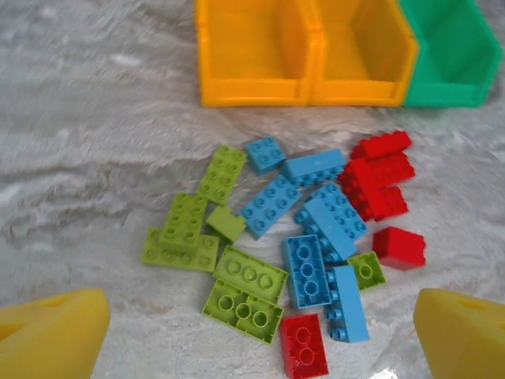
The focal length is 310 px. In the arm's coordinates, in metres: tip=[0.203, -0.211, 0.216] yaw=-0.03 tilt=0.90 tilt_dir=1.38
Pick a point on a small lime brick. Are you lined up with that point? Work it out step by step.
Small lime brick: at (371, 276)
Spot straight below the gripper: (215, 325)
Offset right in the picture ≈ 0.142 m
Offset up in the picture ≈ 0.043 m
Picture right, in the arm's axes = (cos(yaw), sin(yaw)) = (cos(-0.03), sin(-0.03)) = (1.000, -0.030)
Picture up, in the arm's axes = (-sin(yaw), cos(yaw)) = (0.030, 1.000)
Move = offset right * picture right + offset up * picture up = 0.142 * (1.000, -0.030) + 0.043 * (0.030, 1.000) = (0.143, 0.039) m
Target = tip + move = (0.203, -0.211) + (0.143, 0.039) = (0.346, -0.172) m
Length of the move = sqrt(0.143^2 + 0.039^2) = 0.148 m
Lined up (within 0.02 m)? 0.148 >= 0.02, so no
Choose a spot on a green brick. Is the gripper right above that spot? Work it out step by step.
Green brick: at (230, 305)
Spot straight below the gripper: (215, 325)
Offset right in the picture ≈ 0.011 m
Offset up in the picture ≈ 0.015 m
Picture right, in the arm's axes = (cos(yaw), sin(yaw)) = (cos(-0.03), sin(-0.03)) = (1.000, -0.030)
Picture up, in the arm's axes = (-sin(yaw), cos(yaw)) = (0.030, 1.000)
Move = offset right * picture right + offset up * picture up = 0.011 * (1.000, -0.030) + 0.015 * (0.030, 1.000) = (0.011, 0.015) m
Target = tip + move = (0.203, -0.211) + (0.011, 0.015) = (0.214, -0.196) m
Length of the move = sqrt(0.011^2 + 0.015^2) = 0.019 m
Lined up (within 0.02 m)? 0.019 < 0.02, so yes
